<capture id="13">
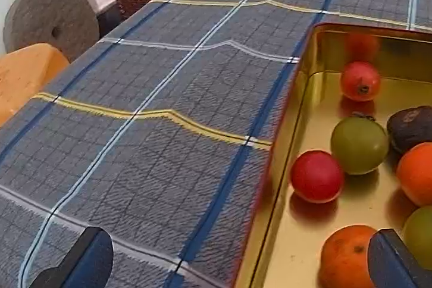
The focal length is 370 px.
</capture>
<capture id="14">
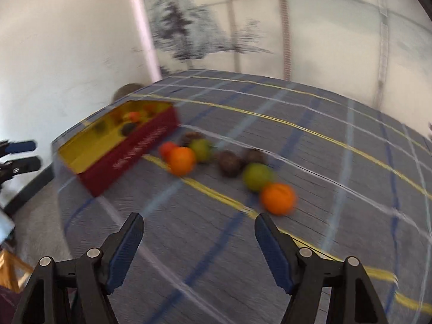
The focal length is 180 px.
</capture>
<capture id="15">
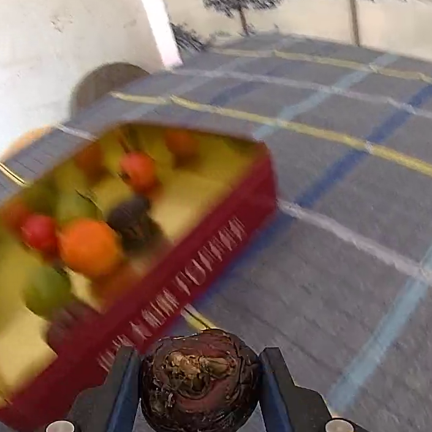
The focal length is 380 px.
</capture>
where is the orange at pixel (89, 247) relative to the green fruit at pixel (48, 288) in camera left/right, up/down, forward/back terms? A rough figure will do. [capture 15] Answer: 1 in to the right, then 1 in up, then 1 in forward
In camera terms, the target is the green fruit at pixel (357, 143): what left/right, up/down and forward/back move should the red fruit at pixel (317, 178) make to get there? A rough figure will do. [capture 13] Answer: 1 in to the right, then 1 in up, then 0 in forward
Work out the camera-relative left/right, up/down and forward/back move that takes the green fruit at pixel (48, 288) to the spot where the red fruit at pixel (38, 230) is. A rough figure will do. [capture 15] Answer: 1 in to the left, then 2 in up, then 2 in forward
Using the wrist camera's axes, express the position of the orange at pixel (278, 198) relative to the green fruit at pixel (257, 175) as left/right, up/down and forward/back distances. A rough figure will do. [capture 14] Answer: 1 in to the right, then 1 in down, then 1 in back
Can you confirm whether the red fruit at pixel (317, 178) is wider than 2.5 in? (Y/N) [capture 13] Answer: N
